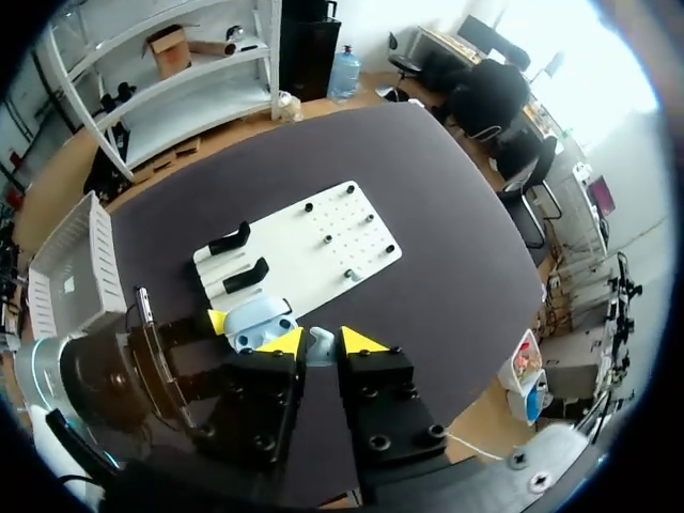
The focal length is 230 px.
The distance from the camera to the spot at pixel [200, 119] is 114 cm.
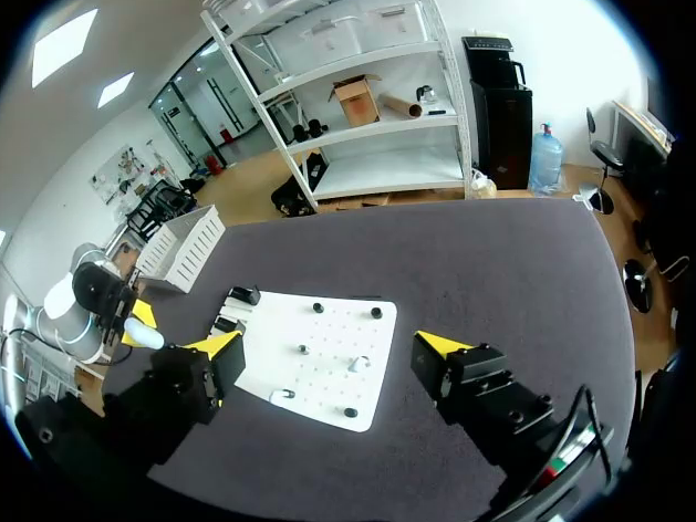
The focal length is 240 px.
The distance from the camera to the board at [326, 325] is 29 cm.
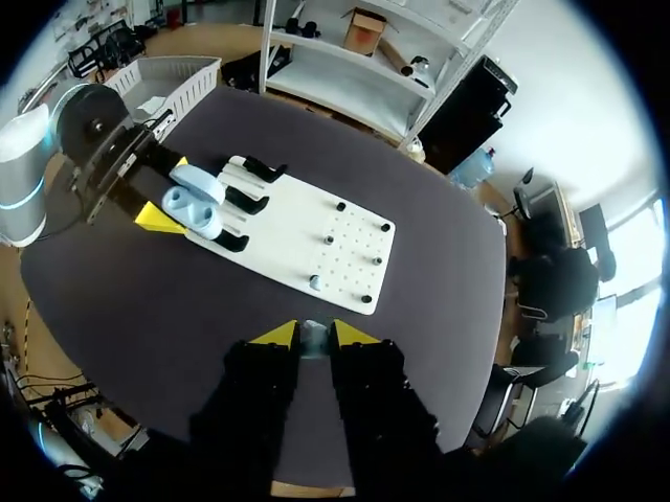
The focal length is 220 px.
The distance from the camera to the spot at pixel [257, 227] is 30 cm.
